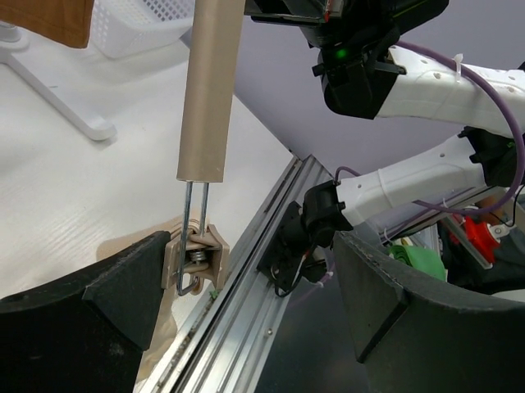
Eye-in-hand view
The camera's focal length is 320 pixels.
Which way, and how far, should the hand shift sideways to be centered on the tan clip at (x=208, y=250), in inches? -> 0.8 to the left
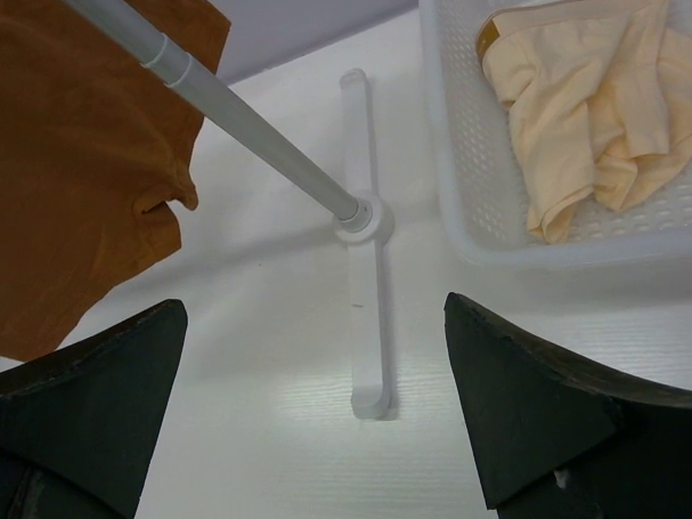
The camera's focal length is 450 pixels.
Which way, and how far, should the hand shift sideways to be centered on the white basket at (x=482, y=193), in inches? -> 5.1 to the right
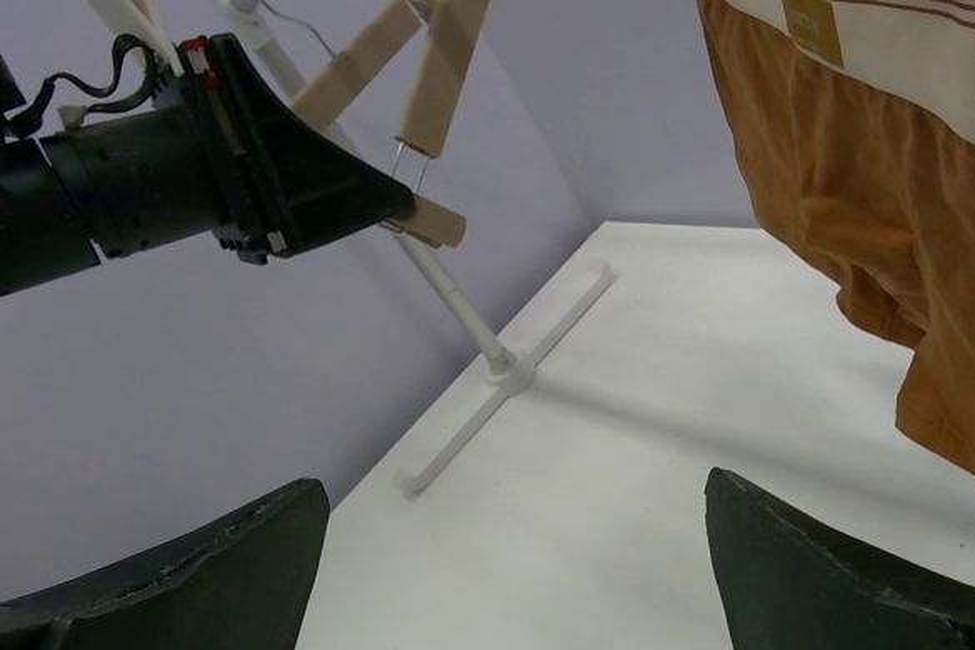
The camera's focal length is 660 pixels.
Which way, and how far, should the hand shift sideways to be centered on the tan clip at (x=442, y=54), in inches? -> 1.9 to the left
